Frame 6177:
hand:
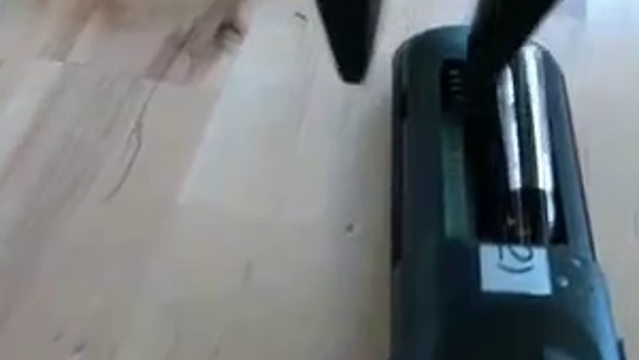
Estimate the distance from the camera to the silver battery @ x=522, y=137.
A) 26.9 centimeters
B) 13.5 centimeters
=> B)
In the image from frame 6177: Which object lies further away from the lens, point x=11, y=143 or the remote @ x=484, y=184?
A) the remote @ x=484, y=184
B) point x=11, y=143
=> B)
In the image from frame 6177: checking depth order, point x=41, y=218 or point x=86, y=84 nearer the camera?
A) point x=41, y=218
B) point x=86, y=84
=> A)
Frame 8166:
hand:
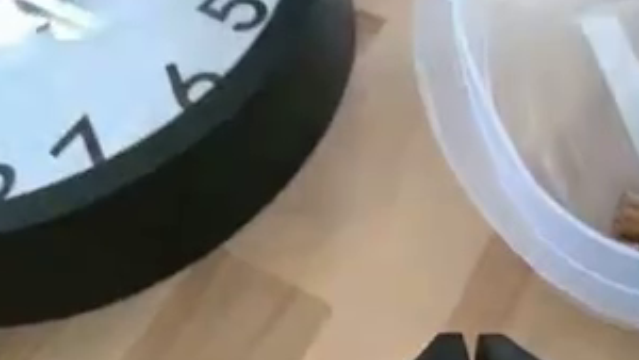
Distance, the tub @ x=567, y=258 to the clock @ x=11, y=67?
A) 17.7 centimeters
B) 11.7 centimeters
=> A)
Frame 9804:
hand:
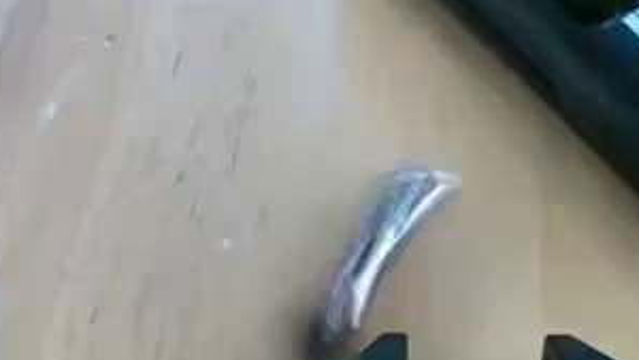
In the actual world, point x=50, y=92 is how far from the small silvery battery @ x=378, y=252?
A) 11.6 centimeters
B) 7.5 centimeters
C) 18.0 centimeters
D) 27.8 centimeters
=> B)
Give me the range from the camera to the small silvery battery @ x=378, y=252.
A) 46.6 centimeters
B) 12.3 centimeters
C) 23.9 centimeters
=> B)
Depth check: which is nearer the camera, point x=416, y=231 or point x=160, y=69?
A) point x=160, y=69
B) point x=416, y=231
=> B)
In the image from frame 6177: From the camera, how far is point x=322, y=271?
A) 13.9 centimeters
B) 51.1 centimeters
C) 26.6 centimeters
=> A)
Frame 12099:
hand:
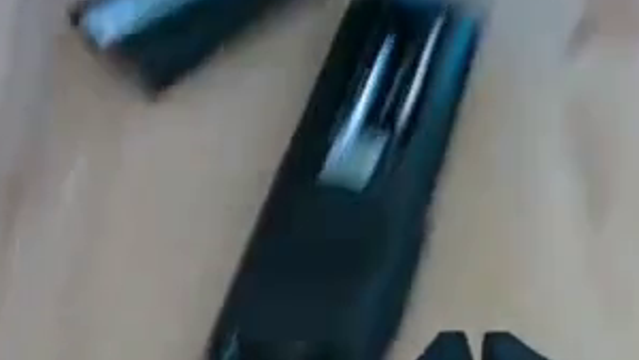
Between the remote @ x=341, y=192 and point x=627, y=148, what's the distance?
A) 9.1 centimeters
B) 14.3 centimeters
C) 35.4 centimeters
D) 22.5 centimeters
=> A)
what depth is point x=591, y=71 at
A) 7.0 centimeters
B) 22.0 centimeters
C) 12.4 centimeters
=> B)
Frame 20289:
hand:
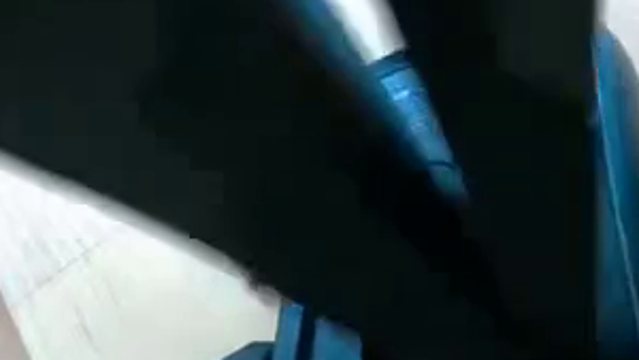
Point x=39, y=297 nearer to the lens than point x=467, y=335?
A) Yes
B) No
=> B)
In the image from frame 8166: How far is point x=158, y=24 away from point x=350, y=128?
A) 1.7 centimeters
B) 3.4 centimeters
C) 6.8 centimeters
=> C)
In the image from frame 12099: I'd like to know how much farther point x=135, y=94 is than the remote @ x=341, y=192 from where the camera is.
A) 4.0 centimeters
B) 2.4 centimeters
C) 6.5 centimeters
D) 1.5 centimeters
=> A)
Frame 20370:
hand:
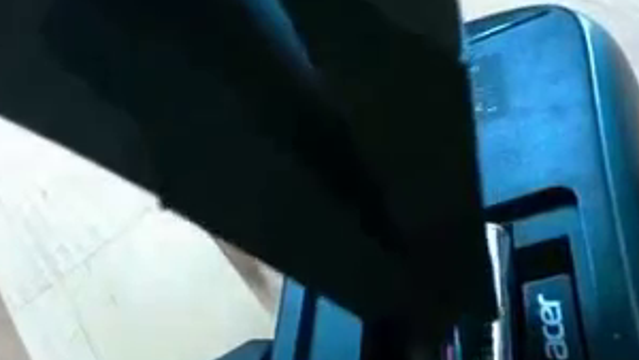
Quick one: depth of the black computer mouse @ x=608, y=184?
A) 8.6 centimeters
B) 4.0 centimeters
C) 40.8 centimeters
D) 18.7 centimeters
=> A)
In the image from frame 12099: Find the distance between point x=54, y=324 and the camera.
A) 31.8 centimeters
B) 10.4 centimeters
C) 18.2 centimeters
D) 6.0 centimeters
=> C)
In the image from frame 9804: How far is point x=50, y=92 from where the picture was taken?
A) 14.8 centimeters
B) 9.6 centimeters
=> A)
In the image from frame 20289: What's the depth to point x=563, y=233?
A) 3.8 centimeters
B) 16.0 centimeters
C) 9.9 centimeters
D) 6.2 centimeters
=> D)
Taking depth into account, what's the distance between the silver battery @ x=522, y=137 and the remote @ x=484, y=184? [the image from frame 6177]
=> 1.3 centimeters
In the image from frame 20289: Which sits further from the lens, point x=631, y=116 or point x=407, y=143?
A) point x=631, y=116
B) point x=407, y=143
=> A)
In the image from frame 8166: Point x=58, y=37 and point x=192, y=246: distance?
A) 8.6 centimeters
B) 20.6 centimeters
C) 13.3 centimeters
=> A)
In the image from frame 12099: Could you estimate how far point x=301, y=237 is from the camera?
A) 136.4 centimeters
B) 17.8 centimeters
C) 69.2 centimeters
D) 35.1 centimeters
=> B)
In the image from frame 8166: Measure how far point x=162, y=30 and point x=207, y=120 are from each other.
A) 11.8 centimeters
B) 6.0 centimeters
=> B)
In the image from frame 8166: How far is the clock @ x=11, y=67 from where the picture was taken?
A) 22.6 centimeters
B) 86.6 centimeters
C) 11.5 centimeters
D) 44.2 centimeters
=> A)
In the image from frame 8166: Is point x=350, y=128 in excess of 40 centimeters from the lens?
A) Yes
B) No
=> B)
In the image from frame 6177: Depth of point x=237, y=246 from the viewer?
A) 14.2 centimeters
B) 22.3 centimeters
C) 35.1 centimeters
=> A)
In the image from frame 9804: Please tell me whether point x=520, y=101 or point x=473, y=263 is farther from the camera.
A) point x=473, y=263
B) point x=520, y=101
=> B)
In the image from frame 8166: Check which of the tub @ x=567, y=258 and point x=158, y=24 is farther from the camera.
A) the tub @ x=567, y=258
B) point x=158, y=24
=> B)
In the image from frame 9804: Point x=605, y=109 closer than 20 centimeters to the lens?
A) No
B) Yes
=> B)
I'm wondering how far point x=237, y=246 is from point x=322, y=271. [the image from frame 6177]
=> 1.8 centimeters
